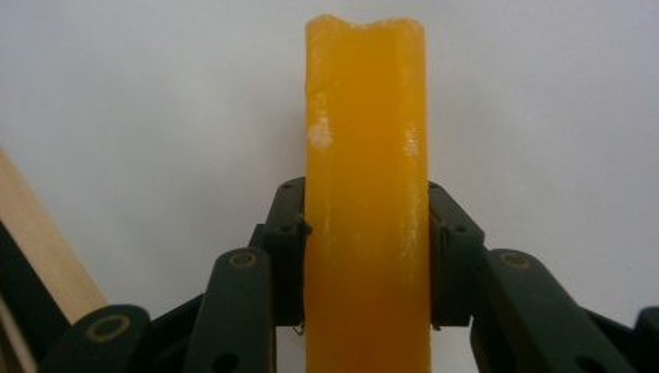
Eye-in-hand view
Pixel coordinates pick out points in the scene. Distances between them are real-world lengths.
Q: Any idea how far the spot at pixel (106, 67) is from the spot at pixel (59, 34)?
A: 26 mm.
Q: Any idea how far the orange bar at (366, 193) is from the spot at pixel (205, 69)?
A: 112 mm.
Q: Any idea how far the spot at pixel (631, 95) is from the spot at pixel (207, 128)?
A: 186 mm.
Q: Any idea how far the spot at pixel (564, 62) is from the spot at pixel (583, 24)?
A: 20 mm.
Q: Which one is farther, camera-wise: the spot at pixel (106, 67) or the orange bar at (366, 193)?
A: The spot at pixel (106, 67).
